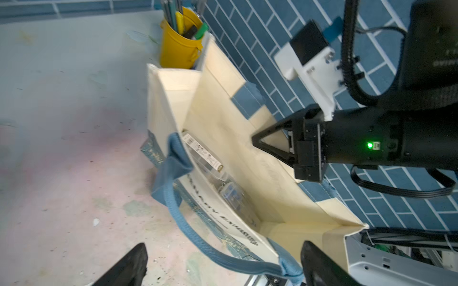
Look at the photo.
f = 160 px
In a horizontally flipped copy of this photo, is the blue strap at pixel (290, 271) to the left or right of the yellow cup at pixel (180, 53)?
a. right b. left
b. left
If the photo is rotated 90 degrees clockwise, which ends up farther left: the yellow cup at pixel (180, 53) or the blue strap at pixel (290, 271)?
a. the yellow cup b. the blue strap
b. the blue strap
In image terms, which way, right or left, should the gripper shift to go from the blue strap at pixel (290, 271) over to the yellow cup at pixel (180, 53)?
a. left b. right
a. left
